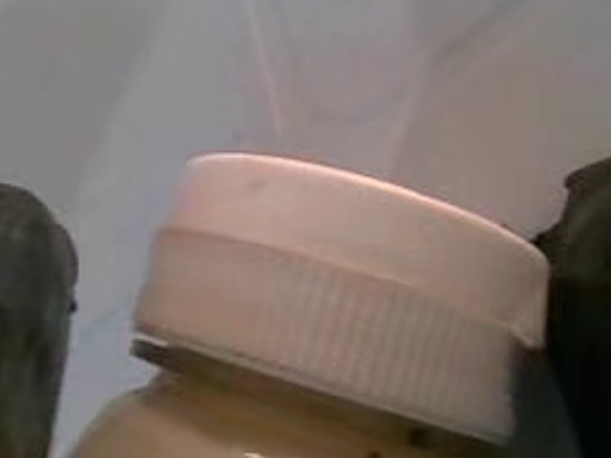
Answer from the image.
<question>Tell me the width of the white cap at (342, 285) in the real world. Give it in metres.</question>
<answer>0.019 metres.</answer>
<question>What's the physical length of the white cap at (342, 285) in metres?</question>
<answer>0.038 metres.</answer>
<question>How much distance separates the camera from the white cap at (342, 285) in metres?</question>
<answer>0.083 metres.</answer>
